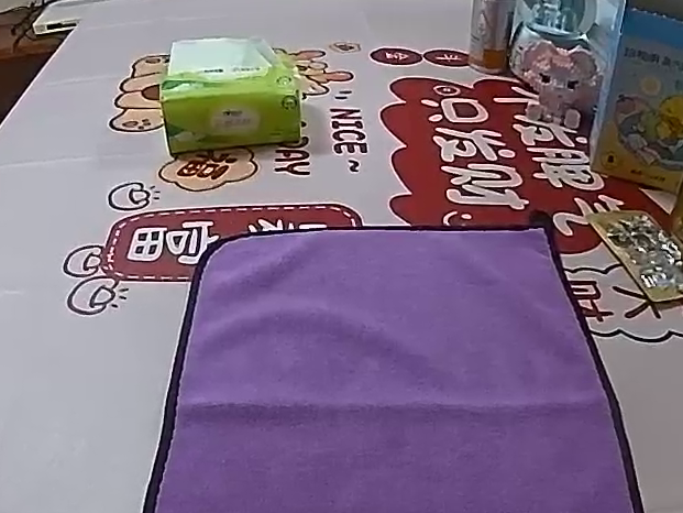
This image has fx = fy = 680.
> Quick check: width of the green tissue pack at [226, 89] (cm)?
Around 13.5 centimeters
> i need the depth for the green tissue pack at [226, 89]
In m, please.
Around 0.620 meters
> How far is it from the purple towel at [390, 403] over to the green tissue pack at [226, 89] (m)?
Around 0.359 meters
